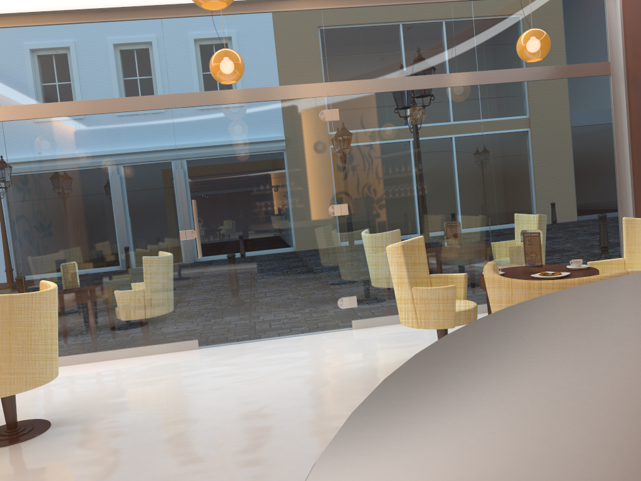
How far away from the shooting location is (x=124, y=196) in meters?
5.64

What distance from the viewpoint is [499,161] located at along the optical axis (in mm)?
6106

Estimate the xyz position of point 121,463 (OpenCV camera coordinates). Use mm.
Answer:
(-1148, 1290, 3208)

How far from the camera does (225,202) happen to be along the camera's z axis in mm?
5770

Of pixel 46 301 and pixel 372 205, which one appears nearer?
pixel 46 301

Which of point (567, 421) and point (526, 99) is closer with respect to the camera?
point (567, 421)

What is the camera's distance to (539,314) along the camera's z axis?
1.16 metres

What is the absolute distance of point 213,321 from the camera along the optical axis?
5.82m

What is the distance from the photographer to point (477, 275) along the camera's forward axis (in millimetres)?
6141

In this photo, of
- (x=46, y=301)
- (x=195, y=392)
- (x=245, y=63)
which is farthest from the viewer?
(x=245, y=63)

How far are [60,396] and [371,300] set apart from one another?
3120 mm

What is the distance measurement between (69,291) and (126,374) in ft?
3.83

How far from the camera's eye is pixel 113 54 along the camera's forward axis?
5.56 meters

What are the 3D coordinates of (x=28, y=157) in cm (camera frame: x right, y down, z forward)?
(-290, -82, 551)

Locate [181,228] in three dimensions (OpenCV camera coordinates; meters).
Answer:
(-1.43, -0.12, 5.73)

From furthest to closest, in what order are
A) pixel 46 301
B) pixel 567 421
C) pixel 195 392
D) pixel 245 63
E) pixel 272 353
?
pixel 245 63 > pixel 272 353 > pixel 195 392 > pixel 46 301 > pixel 567 421

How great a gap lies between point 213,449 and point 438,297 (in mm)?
1929

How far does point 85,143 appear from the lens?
5.57 meters

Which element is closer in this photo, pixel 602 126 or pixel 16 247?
pixel 16 247

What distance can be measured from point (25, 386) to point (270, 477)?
1.85m

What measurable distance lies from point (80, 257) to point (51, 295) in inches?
75.3

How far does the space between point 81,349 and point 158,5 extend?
3554 mm

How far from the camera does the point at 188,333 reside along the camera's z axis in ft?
19.0
